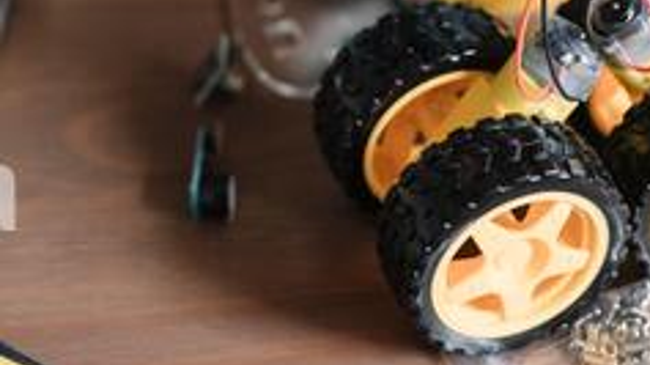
Looking through the camera, the small electric motor at pixel (563, 61) is about 721 millimetres away.
A straight line from the small electric motor at pixel (563, 61) to the spot at (168, 273) would be 135 millimetres long.
The estimated depth of the spot at (138, 215) from the camera is 766 millimetres.
The spot at (278, 278) lies at roughly 742 millimetres from the camera.
From where the picture was taken, the spot at (204, 179) is about 767 millimetres away.
